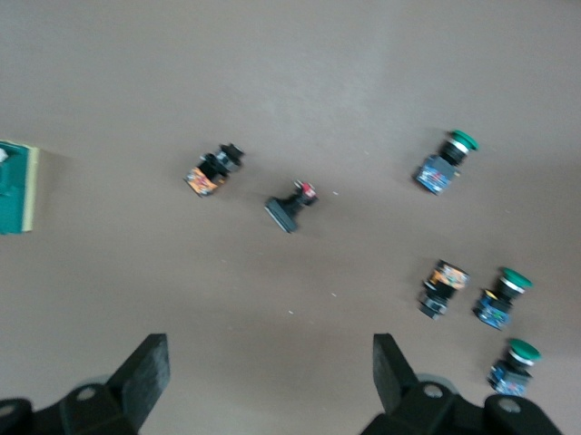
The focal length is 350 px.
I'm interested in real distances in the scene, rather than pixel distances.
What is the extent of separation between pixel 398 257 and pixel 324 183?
14.5 cm

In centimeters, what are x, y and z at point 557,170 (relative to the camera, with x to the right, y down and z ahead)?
(34.2, -6.2, 44.9)

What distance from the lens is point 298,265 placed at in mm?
492

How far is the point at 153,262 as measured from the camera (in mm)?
501

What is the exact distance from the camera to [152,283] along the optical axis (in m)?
0.508

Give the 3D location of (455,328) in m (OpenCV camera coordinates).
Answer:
(0.233, 0.158, 0.501)

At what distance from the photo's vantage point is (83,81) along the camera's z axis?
0.451 m

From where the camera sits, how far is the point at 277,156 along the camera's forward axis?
461 millimetres

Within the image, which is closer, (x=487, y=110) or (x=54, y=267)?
(x=487, y=110)

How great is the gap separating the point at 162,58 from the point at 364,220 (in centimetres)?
33.5

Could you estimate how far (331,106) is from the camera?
445mm

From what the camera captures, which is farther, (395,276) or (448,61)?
(395,276)

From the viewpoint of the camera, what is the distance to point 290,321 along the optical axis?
1.676ft

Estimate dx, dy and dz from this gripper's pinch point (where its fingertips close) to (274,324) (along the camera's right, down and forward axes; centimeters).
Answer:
(-1.6, 9.6, 34.9)

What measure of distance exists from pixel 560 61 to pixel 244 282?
49.0cm

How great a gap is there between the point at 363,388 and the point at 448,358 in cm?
13.3

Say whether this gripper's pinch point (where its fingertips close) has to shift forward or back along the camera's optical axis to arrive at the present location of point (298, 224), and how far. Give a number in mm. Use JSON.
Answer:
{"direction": "forward", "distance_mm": 315}

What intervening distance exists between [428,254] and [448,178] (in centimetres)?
11.0

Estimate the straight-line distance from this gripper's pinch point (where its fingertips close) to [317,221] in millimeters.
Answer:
321

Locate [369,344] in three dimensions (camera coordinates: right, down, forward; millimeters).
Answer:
(112, 185, 513)

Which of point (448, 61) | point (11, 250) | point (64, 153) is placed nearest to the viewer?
point (448, 61)

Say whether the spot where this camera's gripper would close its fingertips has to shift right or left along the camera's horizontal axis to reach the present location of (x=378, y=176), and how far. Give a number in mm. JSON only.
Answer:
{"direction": "right", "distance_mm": 123}

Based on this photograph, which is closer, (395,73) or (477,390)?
(395,73)

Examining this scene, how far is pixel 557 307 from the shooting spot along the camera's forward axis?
488 millimetres

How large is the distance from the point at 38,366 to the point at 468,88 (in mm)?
743

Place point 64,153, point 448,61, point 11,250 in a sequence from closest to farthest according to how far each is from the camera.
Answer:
1. point 448,61
2. point 64,153
3. point 11,250

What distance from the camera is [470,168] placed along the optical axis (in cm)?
45.3
